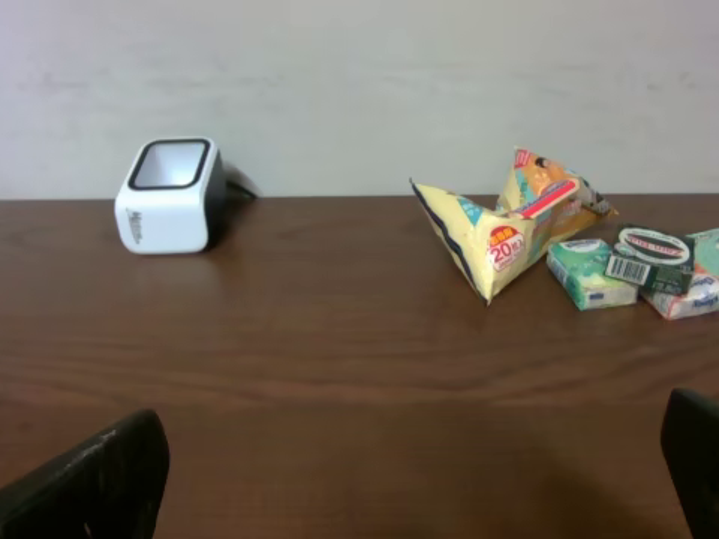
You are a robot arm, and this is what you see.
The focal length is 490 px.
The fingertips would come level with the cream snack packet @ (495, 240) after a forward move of 31 centimeters.
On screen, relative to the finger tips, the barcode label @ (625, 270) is higher.
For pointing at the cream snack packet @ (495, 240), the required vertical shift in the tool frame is down.
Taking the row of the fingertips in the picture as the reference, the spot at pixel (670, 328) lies above it.
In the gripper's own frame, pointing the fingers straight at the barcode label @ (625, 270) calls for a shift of 18 centimeters right and 9 centimeters down.
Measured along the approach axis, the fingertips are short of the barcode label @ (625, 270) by 29 centimeters.
